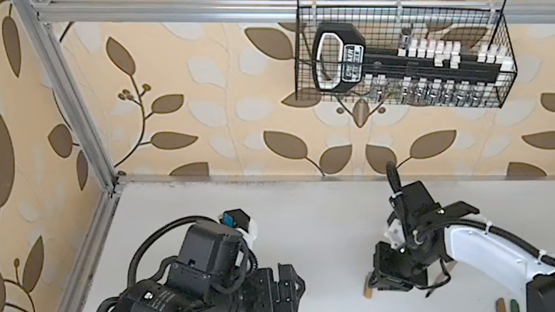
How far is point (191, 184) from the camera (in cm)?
125.1
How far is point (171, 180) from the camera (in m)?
1.267
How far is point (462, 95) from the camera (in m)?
0.900
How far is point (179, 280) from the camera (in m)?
0.583
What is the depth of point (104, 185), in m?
1.277
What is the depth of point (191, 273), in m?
0.579
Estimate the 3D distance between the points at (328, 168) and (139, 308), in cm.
79.0
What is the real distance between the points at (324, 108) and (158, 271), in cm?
65.4
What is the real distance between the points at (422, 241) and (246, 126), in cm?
57.1
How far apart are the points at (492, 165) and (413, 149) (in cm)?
19.7
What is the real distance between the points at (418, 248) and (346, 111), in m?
0.459
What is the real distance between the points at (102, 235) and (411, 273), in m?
0.704
